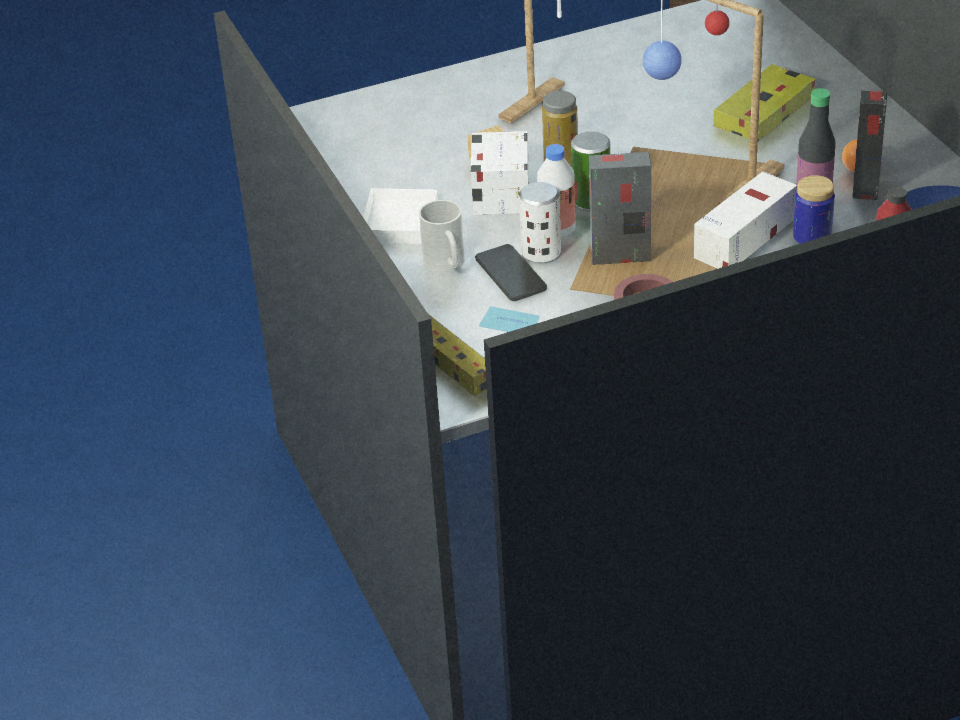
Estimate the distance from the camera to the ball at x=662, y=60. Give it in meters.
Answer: Around 3.32m.
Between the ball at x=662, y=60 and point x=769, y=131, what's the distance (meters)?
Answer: My estimate is 0.30m.
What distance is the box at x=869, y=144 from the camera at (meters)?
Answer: 3.26m or so.
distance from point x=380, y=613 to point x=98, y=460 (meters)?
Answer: About 0.80m.
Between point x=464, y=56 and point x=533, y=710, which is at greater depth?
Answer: Point x=464, y=56 sits farther back.
